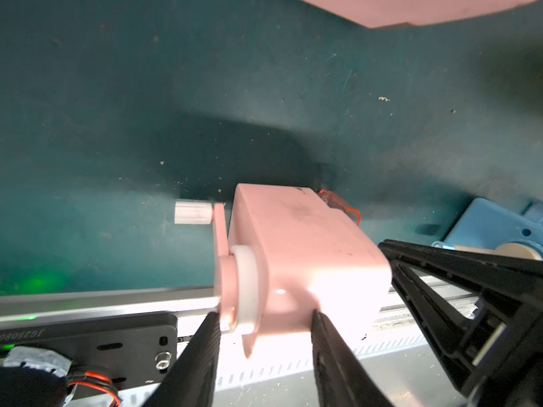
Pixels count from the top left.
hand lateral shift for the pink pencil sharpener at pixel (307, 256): right by 1.6 cm
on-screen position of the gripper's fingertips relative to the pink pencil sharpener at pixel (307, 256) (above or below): below
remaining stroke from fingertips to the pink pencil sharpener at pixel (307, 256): 0.8 cm
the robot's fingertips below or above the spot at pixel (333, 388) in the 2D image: above
